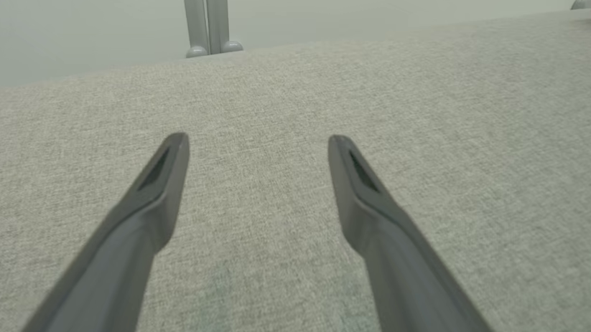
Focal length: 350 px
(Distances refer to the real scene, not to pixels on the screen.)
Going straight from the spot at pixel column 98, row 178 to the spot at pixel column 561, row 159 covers 243 millimetres.
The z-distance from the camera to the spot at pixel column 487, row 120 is 225 millimetres.
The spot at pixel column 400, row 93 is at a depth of 245 millimetres.
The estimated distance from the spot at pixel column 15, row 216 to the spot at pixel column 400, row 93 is 235 millimetres.
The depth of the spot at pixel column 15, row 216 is 148 millimetres.
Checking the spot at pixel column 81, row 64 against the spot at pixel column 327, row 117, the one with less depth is the spot at pixel column 327, row 117.
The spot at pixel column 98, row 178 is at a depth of 169 millimetres.
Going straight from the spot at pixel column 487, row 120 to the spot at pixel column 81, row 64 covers 579 millimetres.
